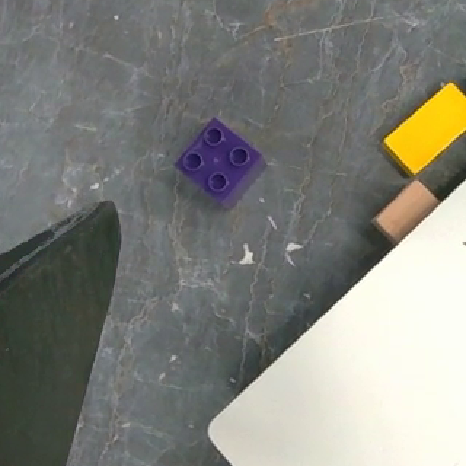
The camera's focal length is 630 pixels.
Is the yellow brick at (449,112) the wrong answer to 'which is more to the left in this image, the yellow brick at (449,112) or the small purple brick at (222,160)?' Yes.
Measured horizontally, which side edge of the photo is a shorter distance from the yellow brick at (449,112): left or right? Right.
